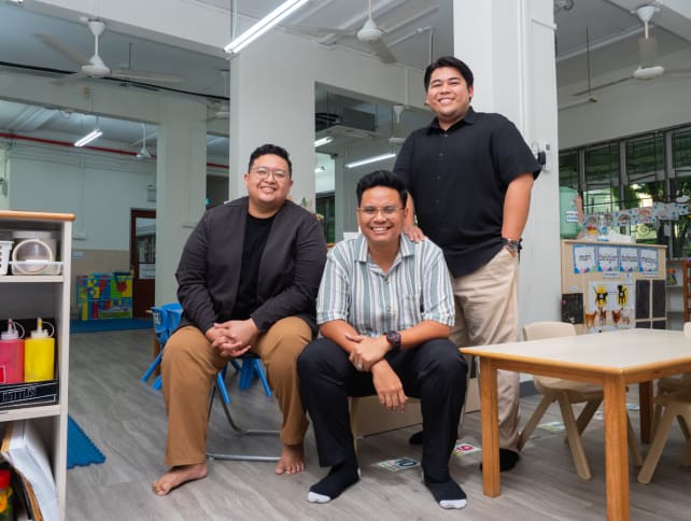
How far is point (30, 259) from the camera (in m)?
1.568
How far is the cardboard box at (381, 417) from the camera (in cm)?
265.6
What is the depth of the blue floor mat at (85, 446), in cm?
236.1
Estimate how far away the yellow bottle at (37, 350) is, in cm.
157.5
